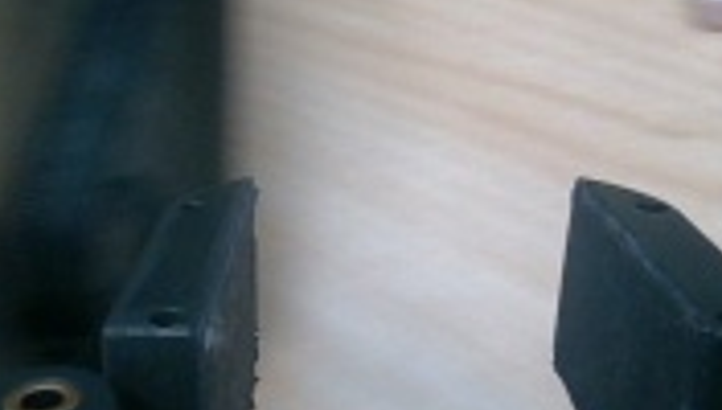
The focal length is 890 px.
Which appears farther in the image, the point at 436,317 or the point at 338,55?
the point at 338,55

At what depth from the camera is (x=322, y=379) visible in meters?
0.179

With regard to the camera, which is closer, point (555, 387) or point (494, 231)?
point (555, 387)

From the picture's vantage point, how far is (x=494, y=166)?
0.213m

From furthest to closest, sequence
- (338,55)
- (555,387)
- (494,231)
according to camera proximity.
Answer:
1. (338,55)
2. (494,231)
3. (555,387)

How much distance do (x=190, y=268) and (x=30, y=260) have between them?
58mm

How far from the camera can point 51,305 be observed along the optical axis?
0.392 feet

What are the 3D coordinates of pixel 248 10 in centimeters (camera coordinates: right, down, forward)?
(-3.3, -5.6, 25.6)

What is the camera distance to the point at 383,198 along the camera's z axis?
208 mm

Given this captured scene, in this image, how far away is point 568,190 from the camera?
207 millimetres

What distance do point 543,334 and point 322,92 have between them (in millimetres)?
88

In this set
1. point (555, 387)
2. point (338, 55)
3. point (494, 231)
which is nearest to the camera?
point (555, 387)

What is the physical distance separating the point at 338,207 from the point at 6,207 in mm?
91

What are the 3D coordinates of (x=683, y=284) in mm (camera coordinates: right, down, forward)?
(28, 7, 79)

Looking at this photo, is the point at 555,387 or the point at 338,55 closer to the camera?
the point at 555,387

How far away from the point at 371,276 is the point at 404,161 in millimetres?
34

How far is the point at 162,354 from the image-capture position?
0.234 ft

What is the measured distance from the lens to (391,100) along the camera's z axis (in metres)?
0.229

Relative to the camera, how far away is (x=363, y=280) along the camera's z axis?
194mm

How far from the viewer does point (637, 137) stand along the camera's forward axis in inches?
8.46

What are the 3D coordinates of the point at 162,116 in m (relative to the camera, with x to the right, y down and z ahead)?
(-0.034, -0.015, 0.151)

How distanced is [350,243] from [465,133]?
4.3 cm

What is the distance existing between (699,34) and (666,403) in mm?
181
